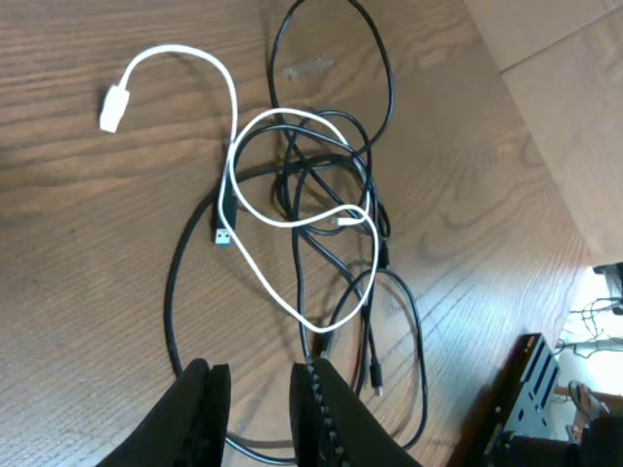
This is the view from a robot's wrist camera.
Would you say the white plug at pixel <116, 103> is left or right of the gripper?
Left.

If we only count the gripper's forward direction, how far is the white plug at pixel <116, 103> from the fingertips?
24.4 centimetres.

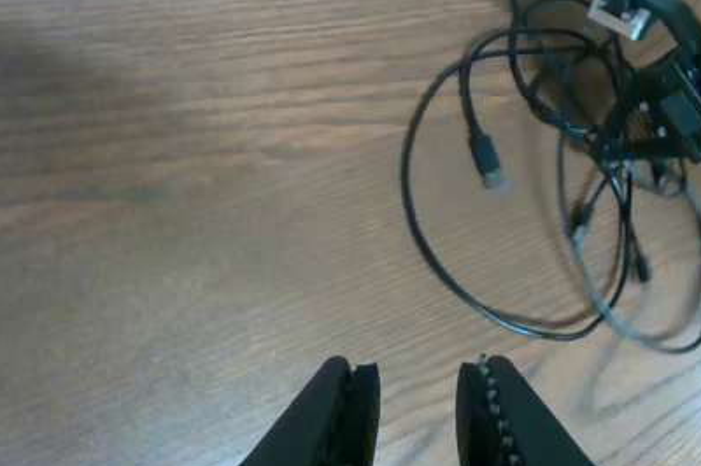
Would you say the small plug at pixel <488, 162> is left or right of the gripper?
Right.

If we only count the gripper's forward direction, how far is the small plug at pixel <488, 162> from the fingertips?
30.7 centimetres.

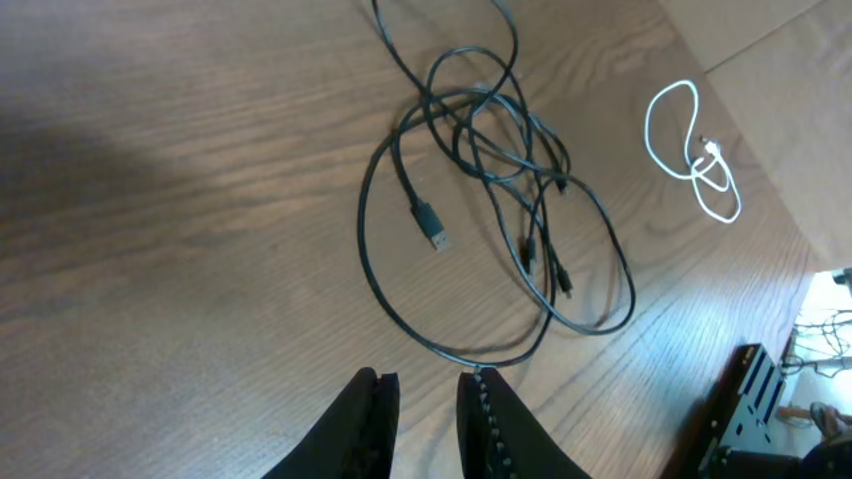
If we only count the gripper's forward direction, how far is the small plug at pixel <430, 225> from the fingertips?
25.6 centimetres.

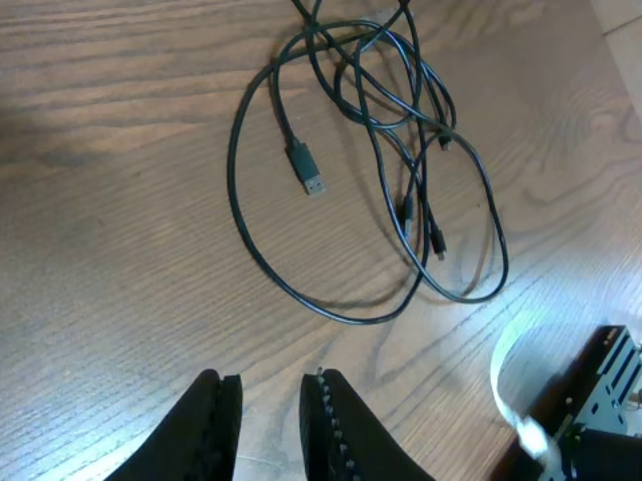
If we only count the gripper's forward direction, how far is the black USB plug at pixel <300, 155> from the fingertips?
25.5 centimetres.

